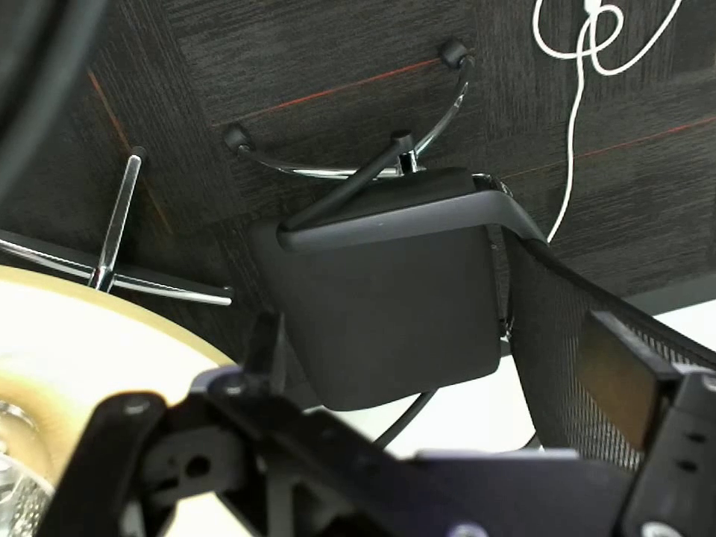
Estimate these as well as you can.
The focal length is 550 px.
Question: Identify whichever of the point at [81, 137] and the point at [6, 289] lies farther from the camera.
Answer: Of the pair the point at [81, 137] and the point at [6, 289], the one farther out is the point at [81, 137].

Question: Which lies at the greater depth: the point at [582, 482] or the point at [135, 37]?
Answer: Of the point at [582, 482] and the point at [135, 37], the more remote from the camera is the point at [135, 37].

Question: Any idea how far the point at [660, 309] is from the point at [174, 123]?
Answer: The distance of the point at [660, 309] from the point at [174, 123] is about 158.7cm.

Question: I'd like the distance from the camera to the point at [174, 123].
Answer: Looking through the camera, the point at [174, 123] is about 122.0cm away.

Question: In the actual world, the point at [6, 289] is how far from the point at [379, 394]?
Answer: A string stretched from the point at [6, 289] to the point at [379, 394] would measure 75.0cm.

